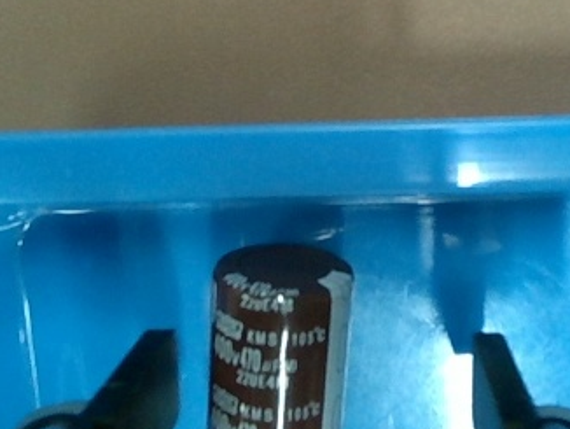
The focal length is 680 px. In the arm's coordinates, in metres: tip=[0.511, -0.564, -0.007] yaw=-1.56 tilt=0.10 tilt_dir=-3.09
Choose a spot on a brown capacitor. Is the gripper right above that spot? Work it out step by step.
Brown capacitor: at (277, 373)
Spot straight below the gripper: (323, 383)
Offset right in the picture ~ -0.007 m
Offset up in the picture ~ 0.020 m
Picture right, in the arm's axes = (cos(yaw), sin(yaw)) = (cos(-1.56), sin(-1.56)) = (0.011, -1.000)
Picture up, in the arm's axes = (-sin(yaw), cos(yaw)) = (1.000, 0.011)
Move = offset right * picture right + offset up * picture up = -0.007 * (0.011, -1.000) + 0.020 * (1.000, 0.011) = (0.020, 0.007) m
New position = tip + move = (0.511, -0.564) + (0.020, 0.007) = (0.531, -0.557) m
Distance to move = sqrt(0.020**2 + 0.007**2) = 0.021 m
Lined up (within 0.02 m)? 0.021 >= 0.02, so no
